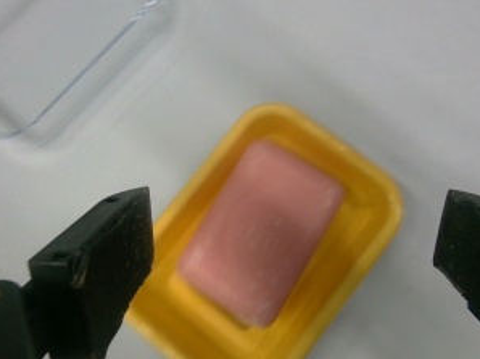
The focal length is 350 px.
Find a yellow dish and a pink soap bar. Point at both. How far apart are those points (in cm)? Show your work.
Yellow dish: pixel (224, 351), depth ~ 17.7 cm
Pink soap bar: pixel (245, 256), depth ~ 15.8 cm
Gap in the image plane ~ 5.3 cm
Depth gap = 17.7 - 15.8 = 1.9 cm
Distance = sqrt(gap in the image plane**2 + depth gap**2) = sqrt(5.3**2 + 1.9**2) = 5.6 cm
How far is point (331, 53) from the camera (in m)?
0.216
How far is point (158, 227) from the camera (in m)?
0.168
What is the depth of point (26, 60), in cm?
22.5
